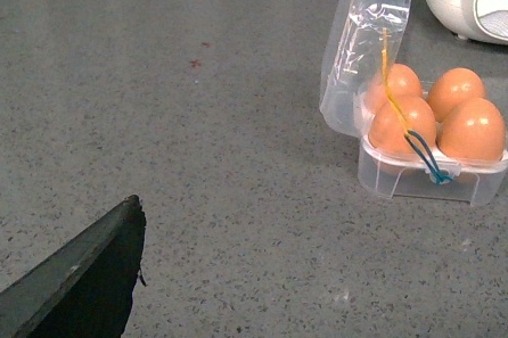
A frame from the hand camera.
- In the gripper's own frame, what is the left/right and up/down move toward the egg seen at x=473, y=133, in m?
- Go 0.104 meters right and 0.077 meters down.
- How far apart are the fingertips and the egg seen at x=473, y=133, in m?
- Looks like 0.203 meters.
